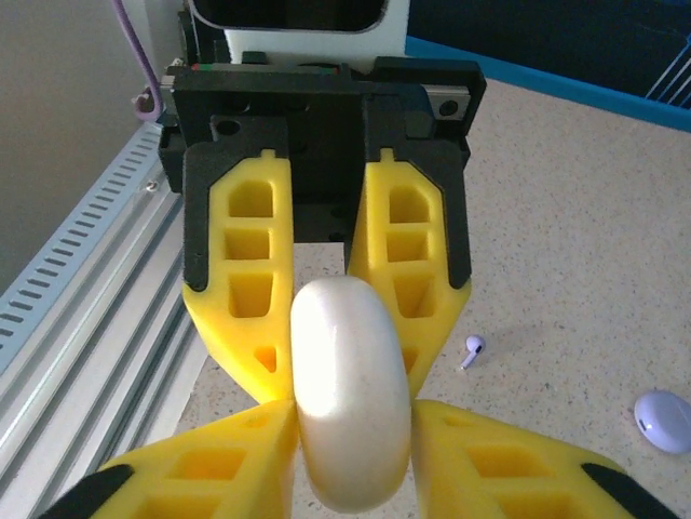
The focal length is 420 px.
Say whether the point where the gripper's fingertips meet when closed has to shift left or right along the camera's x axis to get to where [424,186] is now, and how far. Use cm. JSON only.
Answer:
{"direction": "right", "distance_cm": 1.8}

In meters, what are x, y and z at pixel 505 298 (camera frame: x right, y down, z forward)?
(0.152, 0.033, 0.403)

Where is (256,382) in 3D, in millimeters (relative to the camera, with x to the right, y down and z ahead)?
(-20, 26, 92)

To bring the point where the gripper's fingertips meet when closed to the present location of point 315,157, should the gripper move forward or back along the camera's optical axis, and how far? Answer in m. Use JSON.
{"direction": "forward", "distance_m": 0.038}

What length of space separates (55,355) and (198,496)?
12.83 inches

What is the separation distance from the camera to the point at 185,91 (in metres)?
0.110

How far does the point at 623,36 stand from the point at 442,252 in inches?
28.36

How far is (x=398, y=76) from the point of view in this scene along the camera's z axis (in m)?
0.129

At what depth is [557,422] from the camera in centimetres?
34.2

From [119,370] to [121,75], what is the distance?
1.233ft

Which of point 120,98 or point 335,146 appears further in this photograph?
point 120,98

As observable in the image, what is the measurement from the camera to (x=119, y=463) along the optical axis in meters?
0.065

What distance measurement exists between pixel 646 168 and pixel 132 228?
626 millimetres

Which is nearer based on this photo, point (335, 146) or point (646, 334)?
point (335, 146)

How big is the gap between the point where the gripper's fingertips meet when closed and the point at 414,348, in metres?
0.021

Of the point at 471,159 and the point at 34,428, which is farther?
the point at 471,159

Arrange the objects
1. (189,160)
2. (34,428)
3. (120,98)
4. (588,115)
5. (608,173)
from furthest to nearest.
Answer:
(588,115) > (608,173) > (120,98) > (34,428) > (189,160)

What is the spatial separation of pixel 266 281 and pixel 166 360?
265 millimetres

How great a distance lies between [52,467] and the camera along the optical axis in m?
0.275

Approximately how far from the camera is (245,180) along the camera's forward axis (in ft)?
0.338

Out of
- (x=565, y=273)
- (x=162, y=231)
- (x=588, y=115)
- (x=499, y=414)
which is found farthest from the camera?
(x=588, y=115)

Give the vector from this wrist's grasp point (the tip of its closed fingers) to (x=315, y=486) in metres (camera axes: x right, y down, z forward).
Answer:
(-0.008, 0.009, -0.011)

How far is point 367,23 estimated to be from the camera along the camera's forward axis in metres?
0.117

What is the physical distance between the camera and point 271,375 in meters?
0.092

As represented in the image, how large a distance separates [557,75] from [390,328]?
0.750m

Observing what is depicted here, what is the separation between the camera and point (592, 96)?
25.71 inches

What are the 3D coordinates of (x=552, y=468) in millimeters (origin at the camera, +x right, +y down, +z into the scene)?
(30, 30, 61)
